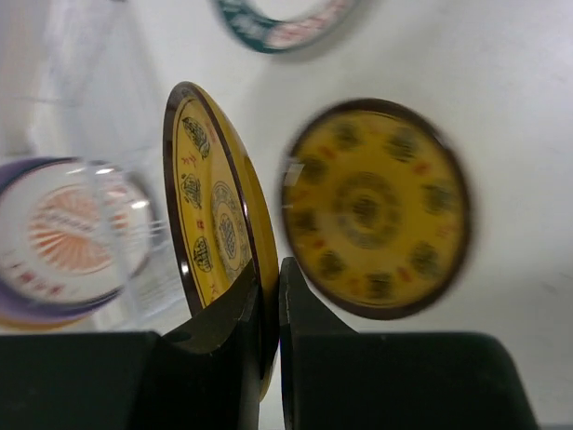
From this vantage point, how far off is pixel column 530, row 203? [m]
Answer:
roughly 0.192 m
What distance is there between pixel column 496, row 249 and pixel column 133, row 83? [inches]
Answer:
roughly 17.2 in
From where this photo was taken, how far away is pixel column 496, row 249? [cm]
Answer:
roughly 20.7 cm
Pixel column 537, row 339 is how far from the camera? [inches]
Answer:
roughly 7.9 in
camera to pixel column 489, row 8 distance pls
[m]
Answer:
roughly 0.190 m
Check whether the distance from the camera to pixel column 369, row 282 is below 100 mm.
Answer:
nope
